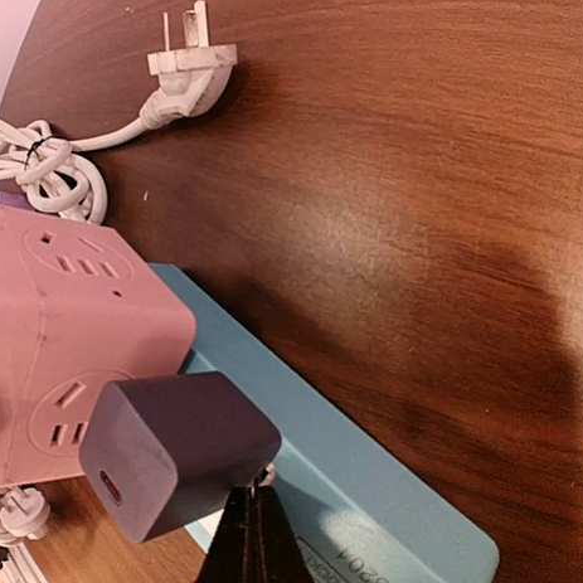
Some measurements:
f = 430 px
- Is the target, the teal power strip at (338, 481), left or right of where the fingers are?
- Right
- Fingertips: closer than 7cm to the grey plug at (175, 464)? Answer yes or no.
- Yes
